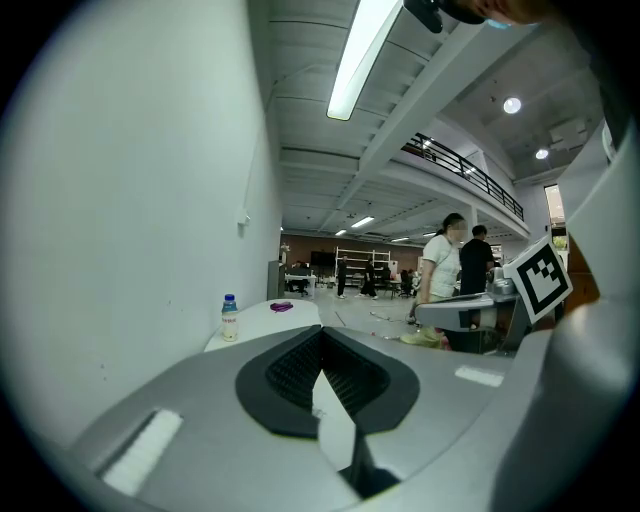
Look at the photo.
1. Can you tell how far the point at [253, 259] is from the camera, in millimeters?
Close to 1188 millimeters.
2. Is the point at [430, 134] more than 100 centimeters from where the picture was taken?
Yep.
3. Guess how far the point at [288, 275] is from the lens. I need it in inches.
Approximately 189.4 inches.
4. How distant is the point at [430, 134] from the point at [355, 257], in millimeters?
Approximately 4354 millimeters.
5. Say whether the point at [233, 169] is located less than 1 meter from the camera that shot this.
Yep.
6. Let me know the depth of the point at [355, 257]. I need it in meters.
Looks like 5.431 meters.
